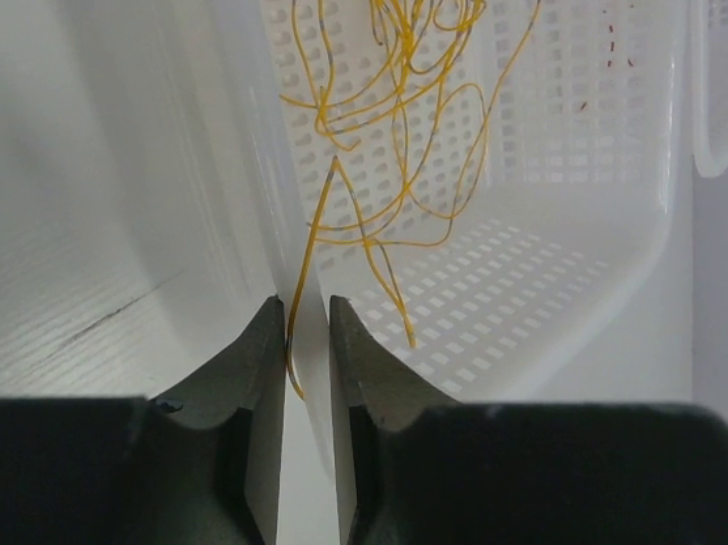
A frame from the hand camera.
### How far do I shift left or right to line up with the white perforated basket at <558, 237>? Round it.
14 cm to the right

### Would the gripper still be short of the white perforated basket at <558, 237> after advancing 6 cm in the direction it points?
Yes

